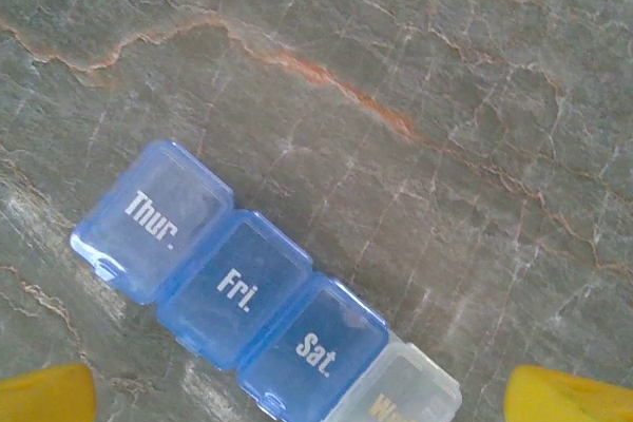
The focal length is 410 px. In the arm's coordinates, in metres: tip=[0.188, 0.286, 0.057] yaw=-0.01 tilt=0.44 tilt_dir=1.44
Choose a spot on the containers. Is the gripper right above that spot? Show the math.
Containers: pixel (264, 308)
Spot straight below the gripper: (296, 354)
Gap right in the picture ~ -0.008 m
Gap up in the picture ~ 0.014 m
Picture right, in the arm's axes = (cos(yaw), sin(yaw)) = (cos(-0.01), sin(-0.01)) = (1.000, -0.010)
Picture up, in the arm's axes = (-sin(yaw), cos(yaw)) = (0.010, 1.000)
Move = gap right * picture right + gap up * picture up = -0.008 * (1.000, -0.010) + 0.014 * (0.010, 1.000) = (-0.008, 0.014) m
Target = tip + move = (0.188, 0.286) + (-0.008, 0.014) = (0.180, 0.300) m
Distance to move = sqrt((-0.008)**2 + 0.014**2) = 0.016 m
Lined up (within 0.02 m)? 0.016 < 0.02, so yes
